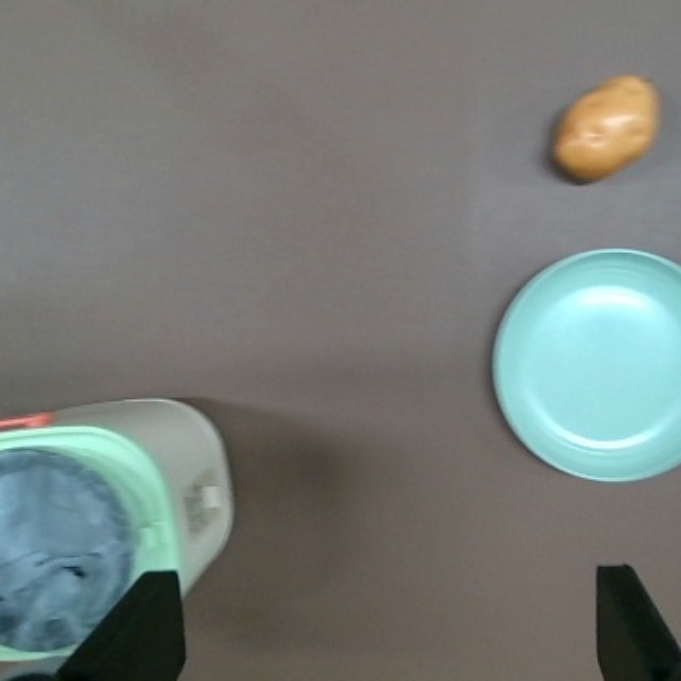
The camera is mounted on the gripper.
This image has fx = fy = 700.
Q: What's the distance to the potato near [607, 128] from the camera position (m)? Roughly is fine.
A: 0.55 m
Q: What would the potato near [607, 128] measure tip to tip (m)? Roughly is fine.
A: 0.09 m
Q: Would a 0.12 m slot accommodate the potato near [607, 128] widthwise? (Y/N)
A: Y
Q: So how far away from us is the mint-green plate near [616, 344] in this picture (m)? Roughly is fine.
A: 0.61 m
